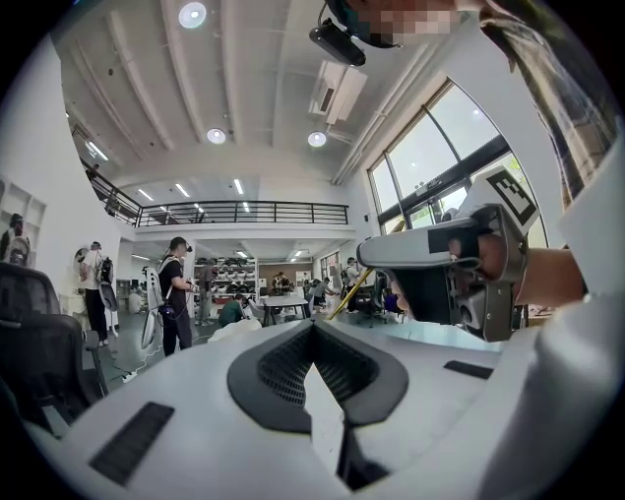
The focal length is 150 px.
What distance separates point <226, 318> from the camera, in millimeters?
2531 mm

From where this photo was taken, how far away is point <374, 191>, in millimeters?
4249 mm

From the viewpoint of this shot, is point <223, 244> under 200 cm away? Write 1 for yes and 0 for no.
0

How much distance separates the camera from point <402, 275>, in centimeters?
13.6 cm

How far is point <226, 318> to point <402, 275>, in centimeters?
325.7 cm

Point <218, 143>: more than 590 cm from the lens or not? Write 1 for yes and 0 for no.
0

